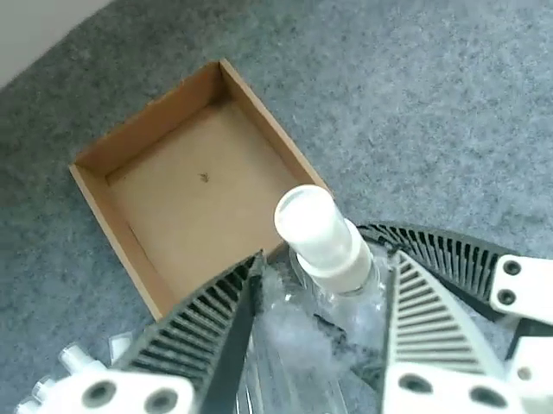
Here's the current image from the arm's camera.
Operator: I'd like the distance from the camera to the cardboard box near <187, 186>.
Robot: 33.8 centimetres.
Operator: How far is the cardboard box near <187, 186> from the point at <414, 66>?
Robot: 22.4 centimetres.
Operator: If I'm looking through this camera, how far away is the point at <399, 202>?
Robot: 31.3 centimetres.
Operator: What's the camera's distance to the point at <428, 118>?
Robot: 32.9 centimetres.
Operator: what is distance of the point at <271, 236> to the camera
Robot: 31.7 centimetres.
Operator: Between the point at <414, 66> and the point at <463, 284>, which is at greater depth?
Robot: The point at <414, 66>.
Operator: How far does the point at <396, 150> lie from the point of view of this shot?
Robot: 32.5 centimetres.
